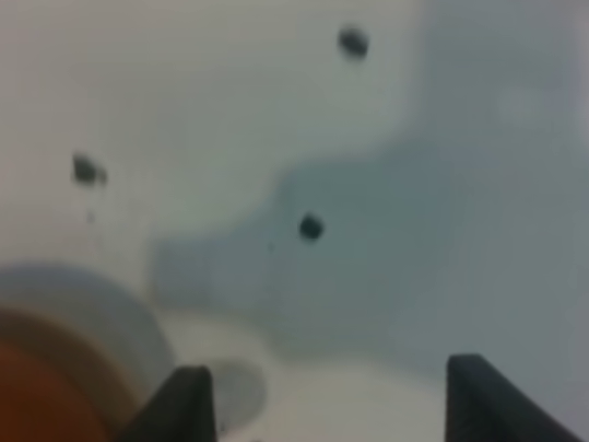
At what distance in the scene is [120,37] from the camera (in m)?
0.204

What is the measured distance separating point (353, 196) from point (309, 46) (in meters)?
0.049

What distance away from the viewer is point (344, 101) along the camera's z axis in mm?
208

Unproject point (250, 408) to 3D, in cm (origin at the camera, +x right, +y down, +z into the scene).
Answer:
(-1.3, 5.6, 19.8)

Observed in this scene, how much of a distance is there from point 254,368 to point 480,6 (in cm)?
13.4

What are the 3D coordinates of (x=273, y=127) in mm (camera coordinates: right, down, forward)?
(-6, -29, 205)

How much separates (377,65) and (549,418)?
140mm

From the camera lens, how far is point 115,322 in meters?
0.196

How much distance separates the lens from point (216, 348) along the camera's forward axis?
0.199m

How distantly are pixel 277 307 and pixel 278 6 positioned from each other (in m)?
0.093

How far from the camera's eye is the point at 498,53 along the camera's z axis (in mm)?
213

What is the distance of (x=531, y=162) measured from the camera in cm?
21.1

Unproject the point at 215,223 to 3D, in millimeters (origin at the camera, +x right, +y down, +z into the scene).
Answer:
(-24, 1, 202)

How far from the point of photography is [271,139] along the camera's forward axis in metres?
0.205

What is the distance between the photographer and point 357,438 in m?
0.200

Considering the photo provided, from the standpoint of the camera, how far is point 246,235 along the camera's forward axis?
0.202 metres

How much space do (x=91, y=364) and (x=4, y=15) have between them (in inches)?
4.20

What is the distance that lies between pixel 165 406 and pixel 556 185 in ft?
0.510
